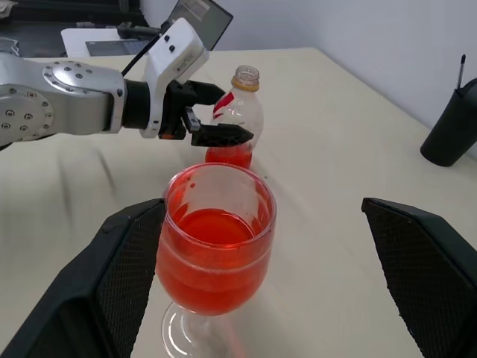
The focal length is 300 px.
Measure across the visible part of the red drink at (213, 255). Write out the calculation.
Actual size: about 8.9 cm
Endpoints: (204, 314), (228, 164)
Apparent size = sqrt((228 - 204)^2 + (314 - 164)^2) = 152 px
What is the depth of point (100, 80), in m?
0.264
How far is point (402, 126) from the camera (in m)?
0.598
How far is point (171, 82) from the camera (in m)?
0.275
